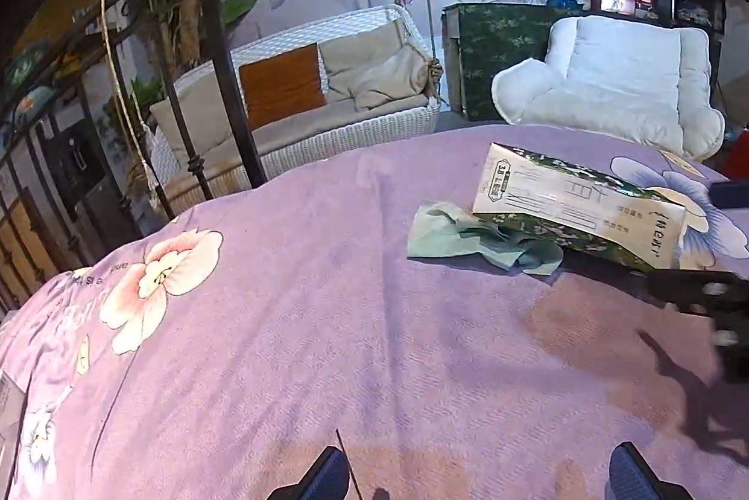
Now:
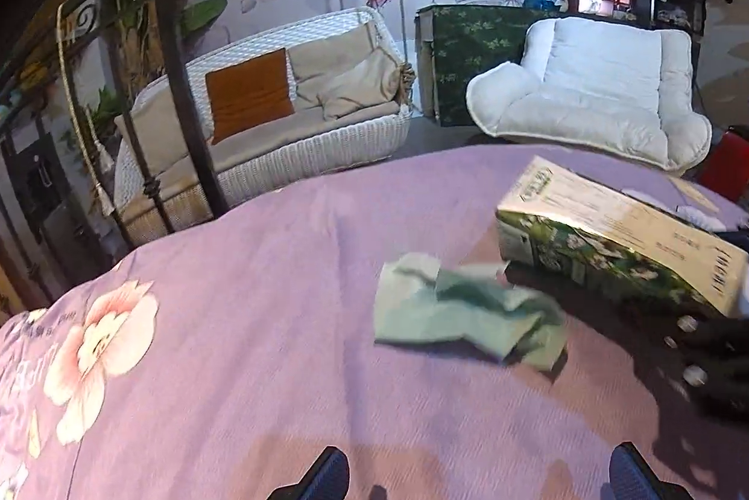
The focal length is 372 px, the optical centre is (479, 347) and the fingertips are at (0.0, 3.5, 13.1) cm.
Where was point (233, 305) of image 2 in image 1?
[289, 239]
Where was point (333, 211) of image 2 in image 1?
[375, 171]
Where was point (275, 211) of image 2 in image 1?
[323, 172]
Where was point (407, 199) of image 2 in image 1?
[439, 164]
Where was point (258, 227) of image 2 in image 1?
[308, 183]
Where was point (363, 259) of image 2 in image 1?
[401, 206]
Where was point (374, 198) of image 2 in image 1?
[411, 163]
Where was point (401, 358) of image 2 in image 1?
[427, 271]
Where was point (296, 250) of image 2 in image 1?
[343, 199]
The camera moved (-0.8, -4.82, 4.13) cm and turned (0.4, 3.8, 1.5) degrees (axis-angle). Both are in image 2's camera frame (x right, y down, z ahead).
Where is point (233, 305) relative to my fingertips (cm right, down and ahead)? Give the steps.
Match in image 1: (289, 239)
Lens distortion: too large to triangulate
Estimated depth ≈ 19.0 cm
Right of the camera ≈ -15.1 cm
Down from the camera ≈ -2.5 cm
From the fingertips = (right, down, depth) - fingertips = (-15.1, -2.5, 19.0) - (0.0, 3.5, 13.1) = (-15.1, -6.0, 5.9) cm
If I closed now, would that point be between the fingertips? no
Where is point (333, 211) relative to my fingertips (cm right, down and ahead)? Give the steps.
Match in image 1: (375, 171)
Lens distortion: too large to triangulate
Estimated depth ≈ 23.3 cm
Right of the camera ≈ -10.3 cm
Down from the camera ≈ -9.5 cm
From the fingertips = (right, down, depth) - fingertips = (-10.3, -9.5, 23.3) - (0.0, 3.5, 13.1) = (-10.3, -13.0, 10.2) cm
If I closed now, would that point be between the fingertips? no
